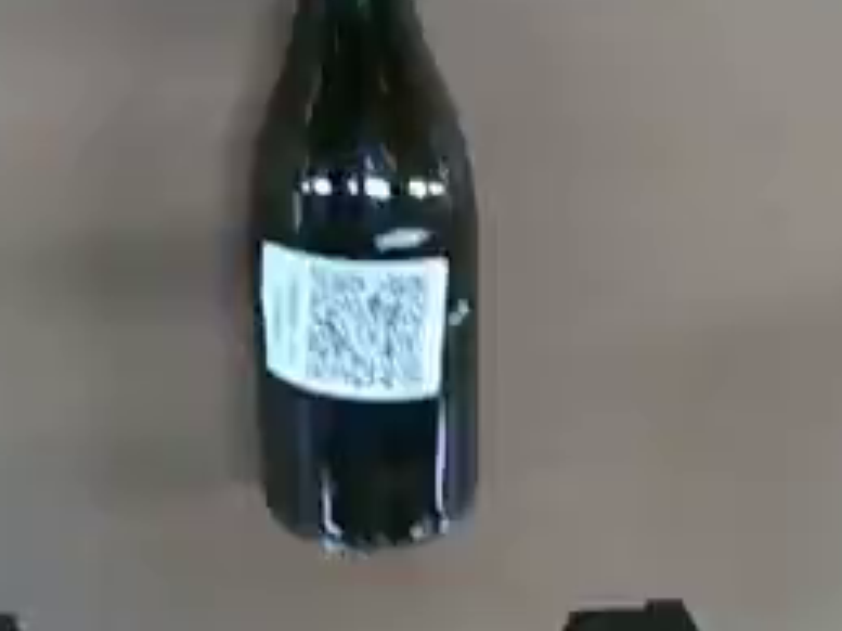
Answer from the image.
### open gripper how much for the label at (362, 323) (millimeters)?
64mm

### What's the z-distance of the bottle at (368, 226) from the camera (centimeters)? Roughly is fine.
43cm

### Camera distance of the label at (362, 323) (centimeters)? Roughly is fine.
43cm

